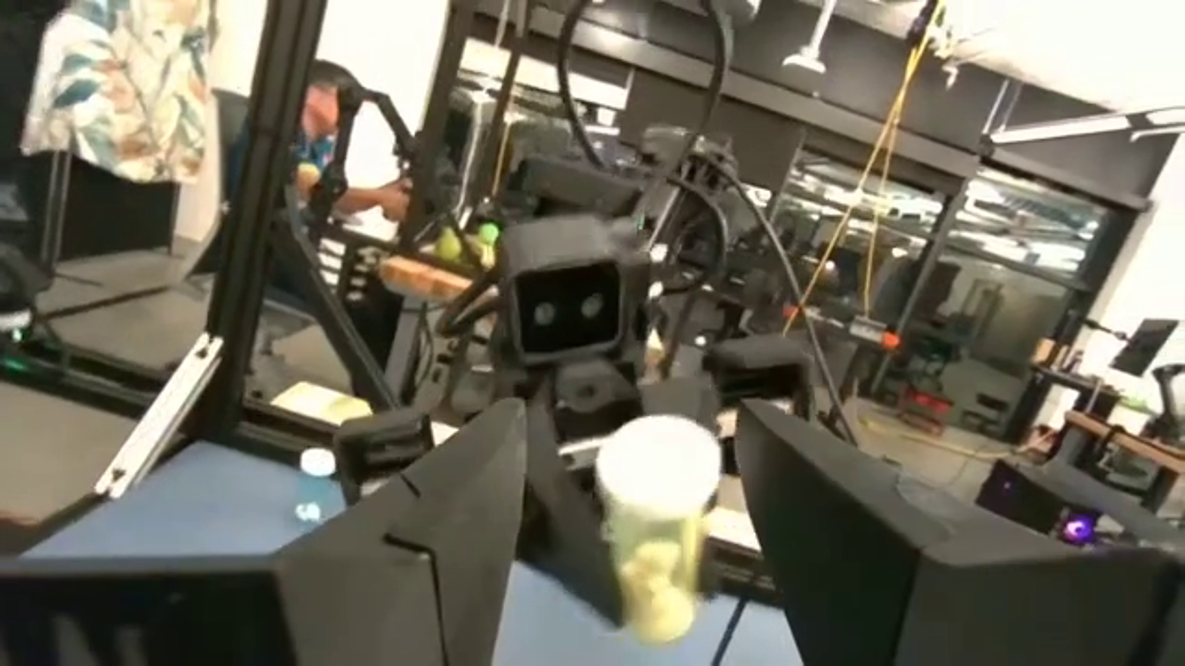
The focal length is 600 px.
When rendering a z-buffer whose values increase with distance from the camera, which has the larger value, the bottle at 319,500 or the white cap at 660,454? The bottle
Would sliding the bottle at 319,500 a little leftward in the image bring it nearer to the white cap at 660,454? No
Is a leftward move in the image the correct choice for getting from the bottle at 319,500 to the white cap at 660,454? No
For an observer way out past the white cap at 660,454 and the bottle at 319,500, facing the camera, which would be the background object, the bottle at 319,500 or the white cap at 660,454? The white cap
